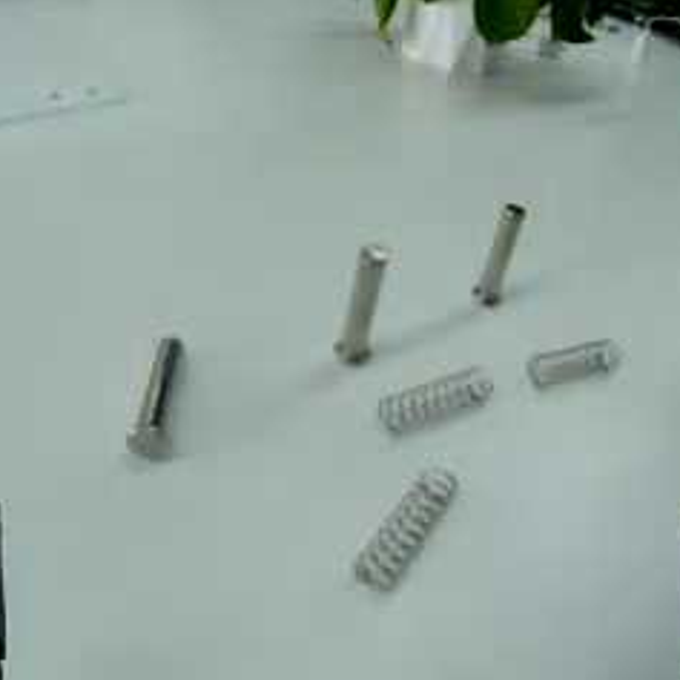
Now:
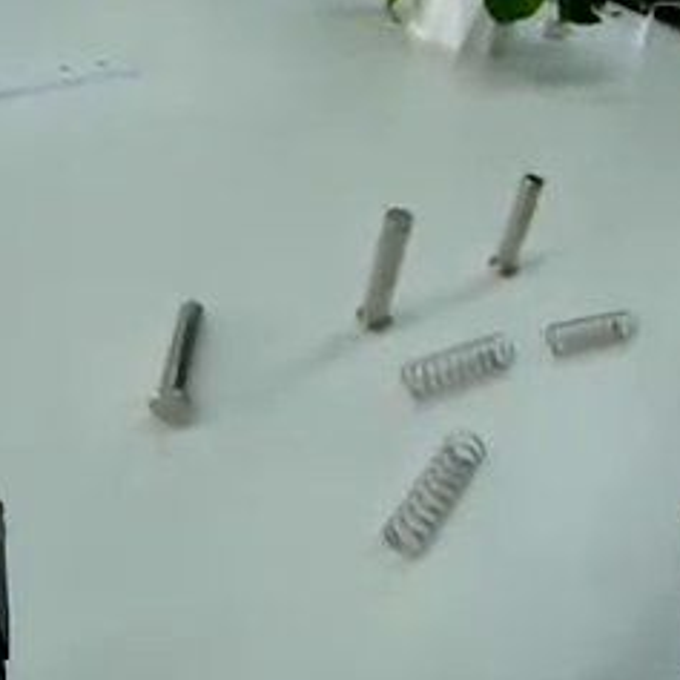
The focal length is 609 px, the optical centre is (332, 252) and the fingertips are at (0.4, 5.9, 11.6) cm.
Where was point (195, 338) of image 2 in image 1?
[173, 374]
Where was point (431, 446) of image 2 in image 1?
[405, 481]
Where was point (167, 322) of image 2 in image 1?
[147, 359]
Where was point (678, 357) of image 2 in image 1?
[662, 387]
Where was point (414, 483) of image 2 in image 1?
[387, 519]
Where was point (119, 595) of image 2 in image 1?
[100, 621]
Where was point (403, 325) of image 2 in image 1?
[381, 358]
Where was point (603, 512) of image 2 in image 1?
[581, 545]
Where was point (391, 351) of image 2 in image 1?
[369, 385]
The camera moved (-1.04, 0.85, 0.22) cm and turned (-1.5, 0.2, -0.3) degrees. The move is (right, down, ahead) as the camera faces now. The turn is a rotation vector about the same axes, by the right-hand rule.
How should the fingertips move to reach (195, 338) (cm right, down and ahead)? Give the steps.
Same point in image 1: (173, 374)
Lens distortion: small
Corrected for the turn = (173, 374) rotated by (1.5, -0.2, 0.3) degrees = (171, 357)
Parallax in x = 171 − 195 = -24 px
Pixels from centre = 171 − 332 = -161 px
Depth = (focal length × move right − pixels from centre × move ahead) ÷ parallax = (609 × (-1.04) − (-161) × 0.22) ÷ (-24) = (-633.36 − (-35.42)) ÷ (-24) = -597.94 ÷ (-24) = 24.9 cm
Right of the camera ≈ -5.8 cm
Down from the camera ≈ 3.6 cm
Offset = (right, down, depth) − fingertips = (-5.8, 3.6, 24.9) − (0.4, 5.9, 11.6) = (-6.2, -2.3, 13.3) cm
Between the fingers? no
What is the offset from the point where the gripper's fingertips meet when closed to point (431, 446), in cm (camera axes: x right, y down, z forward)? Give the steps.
Same point in image 1: (405, 481)
Lens distortion: small
Corrected for the turn = (405, 481) rotated by (1.5, -0.2, 0.3) degrees = (401, 463)
Parallax in x = 401 − 431 = -30 px
Pixels from centre = 401 − 332 = 69 px
Depth = (focal length × move right − pixels from centre × move ahead) ÷ parallax = (609 × (-1.04) − 69 × 0.22) ÷ (-30) = (-633.36 − 15.18) ÷ (-30) = -648.54 ÷ (-30) = 21.6 cm
Right of the camera ≈ 3.7 cm
Down from the camera ≈ 7.2 cm
Offset = (right, down, depth) − fingertips = (3.7, 7.2, 21.6) − (0.4, 5.9, 11.6) = (3.3, 1.3, 10.0) cm
Between the fingers? no
